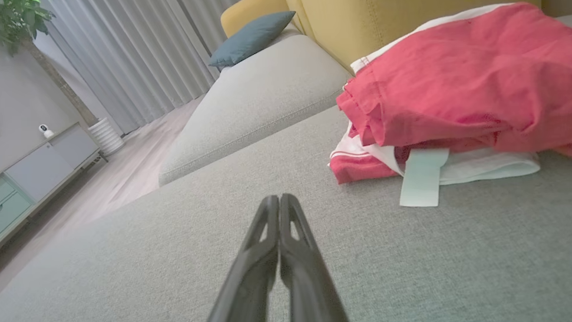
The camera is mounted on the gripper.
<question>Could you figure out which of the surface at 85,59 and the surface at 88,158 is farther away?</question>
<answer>The surface at 85,59.</answer>
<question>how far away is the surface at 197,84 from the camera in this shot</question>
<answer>3.9 m.</answer>
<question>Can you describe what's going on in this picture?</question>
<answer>A gripper points over a grey sofa seat with folded red and white fabric on it, while a cushion, a curtain, a plant and a low cabinet appear in the background.</answer>
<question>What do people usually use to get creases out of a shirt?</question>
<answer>An iron</answer>
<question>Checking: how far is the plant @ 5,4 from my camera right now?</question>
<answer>2.5 m.</answer>
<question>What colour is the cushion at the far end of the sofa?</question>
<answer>Dark greyish blue</answer>
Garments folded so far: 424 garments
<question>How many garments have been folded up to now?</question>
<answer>424 garments</answer>
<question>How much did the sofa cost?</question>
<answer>I can't tell the sofa's price from a photo.</answer>
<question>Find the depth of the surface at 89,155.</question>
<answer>2.8 m.</answer>
